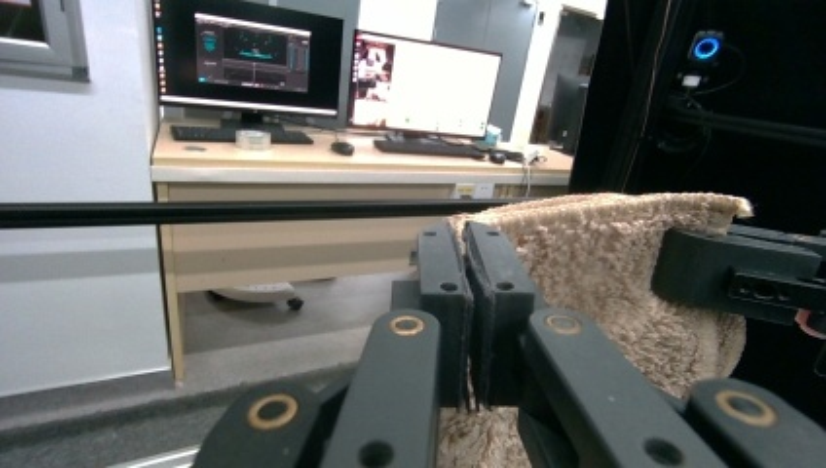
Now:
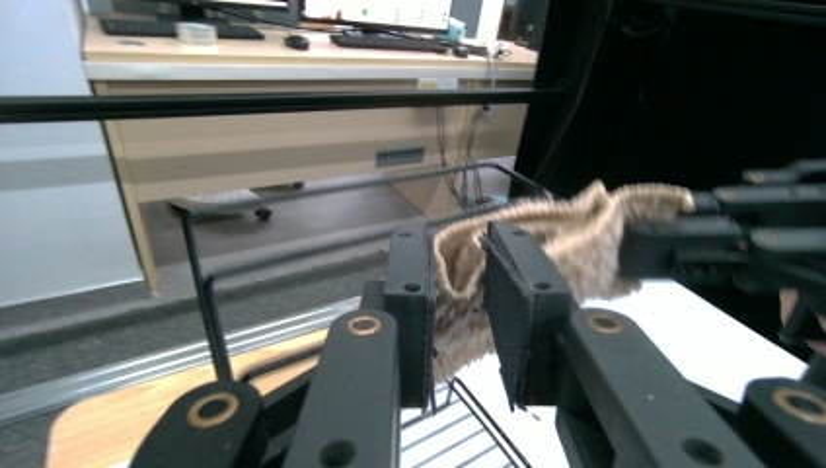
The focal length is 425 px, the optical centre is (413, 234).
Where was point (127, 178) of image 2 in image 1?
[171, 269]
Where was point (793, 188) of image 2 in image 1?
out of view
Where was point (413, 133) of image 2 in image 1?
hidden
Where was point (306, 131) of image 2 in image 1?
[344, 230]
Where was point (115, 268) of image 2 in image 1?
[146, 356]
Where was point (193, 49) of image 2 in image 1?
[248, 155]
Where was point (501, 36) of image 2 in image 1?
[535, 136]
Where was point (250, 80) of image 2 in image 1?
[296, 183]
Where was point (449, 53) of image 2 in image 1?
[486, 159]
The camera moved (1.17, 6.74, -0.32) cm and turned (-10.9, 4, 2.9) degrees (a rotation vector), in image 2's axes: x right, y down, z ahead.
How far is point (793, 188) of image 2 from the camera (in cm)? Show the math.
Match in image 1: out of view, so can't triangulate
Depth by eye: about 16.6 cm
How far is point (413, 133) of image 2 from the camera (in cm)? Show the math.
Match in image 1: hidden, so can't triangulate
Depth by eye: about 162.6 cm
